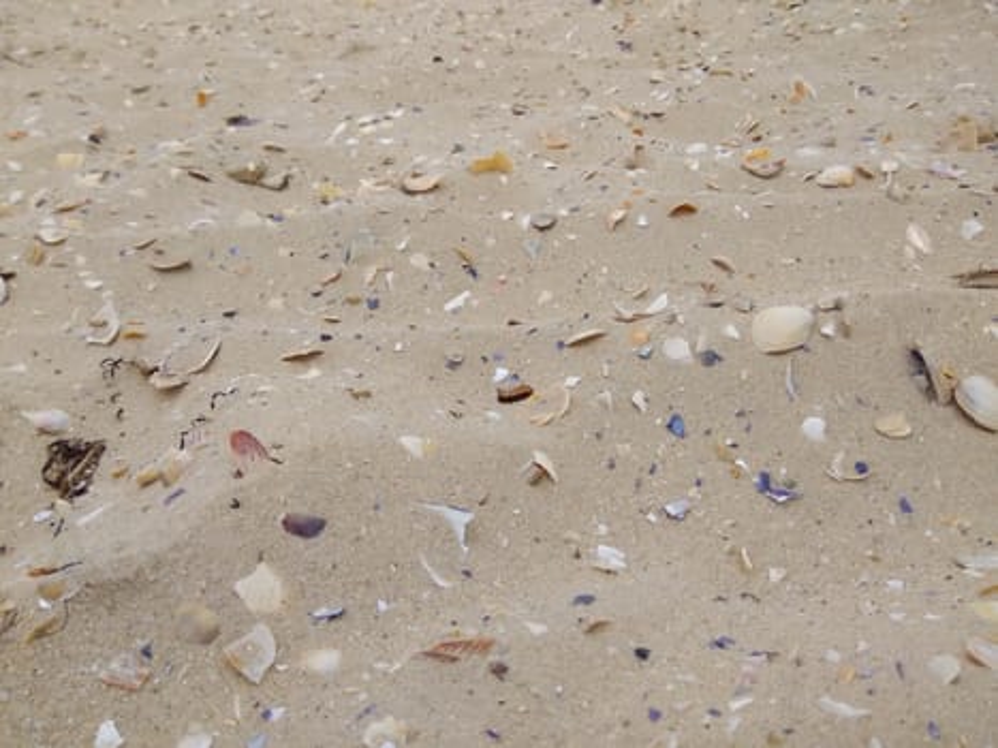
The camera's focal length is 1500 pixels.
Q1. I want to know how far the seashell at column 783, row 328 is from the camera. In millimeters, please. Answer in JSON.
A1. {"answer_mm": 800}

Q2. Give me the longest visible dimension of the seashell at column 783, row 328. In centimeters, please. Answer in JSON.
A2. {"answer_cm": 3.3}

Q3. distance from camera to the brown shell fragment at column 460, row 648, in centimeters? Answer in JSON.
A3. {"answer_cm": 66.3}

